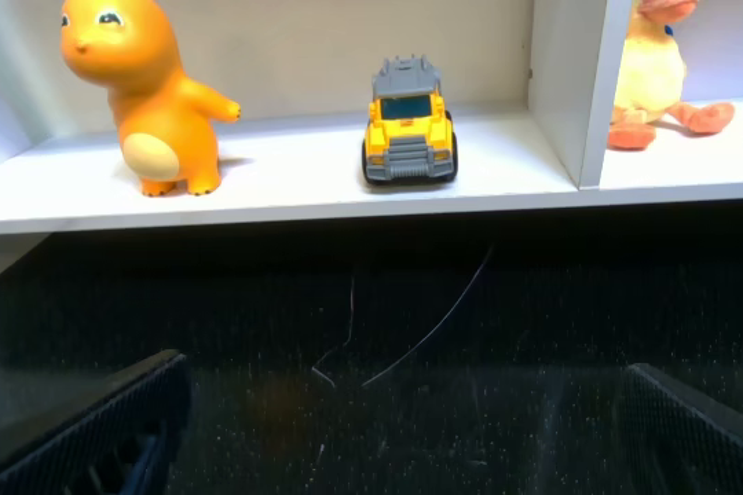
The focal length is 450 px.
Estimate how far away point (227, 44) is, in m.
0.44
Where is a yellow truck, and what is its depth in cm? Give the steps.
Location: (410, 125)
Endpoints: (368, 122), (450, 117)
Size in the image = √((450 − 368)² + (122 − 117)²) = 82 px
Real size ≈ 5.3 cm
Depth = focal length × real size / size in the image = 450 × 5.3 / 82 = 29.1 cm
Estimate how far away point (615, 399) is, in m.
0.26
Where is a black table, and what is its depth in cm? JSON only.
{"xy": [403, 359], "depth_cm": 30.0}
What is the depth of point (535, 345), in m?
0.30
